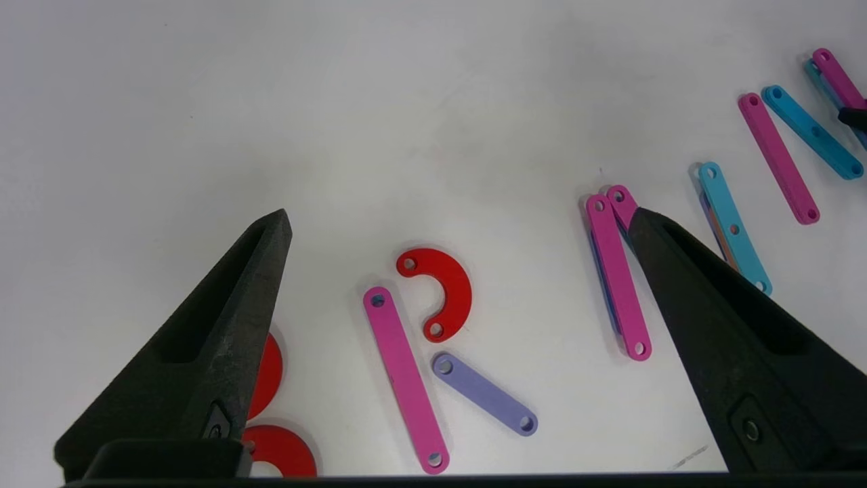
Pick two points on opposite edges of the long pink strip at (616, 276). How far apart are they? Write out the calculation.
Physical size: about 13.0 cm
Opposite edges: (593, 195), (640, 360)
Apparent size = sqrt((640 - 593)^2 + (360 - 195)^2) = 172 px
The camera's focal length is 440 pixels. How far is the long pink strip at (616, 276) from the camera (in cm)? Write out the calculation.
Depth = focal length * physical size / apparent size = 440 * 13.0 / 172 = 33.3 cm
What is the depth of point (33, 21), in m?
0.307
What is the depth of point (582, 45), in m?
0.375
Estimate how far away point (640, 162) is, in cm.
36.4
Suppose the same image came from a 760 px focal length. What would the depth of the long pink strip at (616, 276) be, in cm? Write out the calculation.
Depth = focal length * physical size / apparent size = 760 * 13.0 / 172 = 57.4 cm
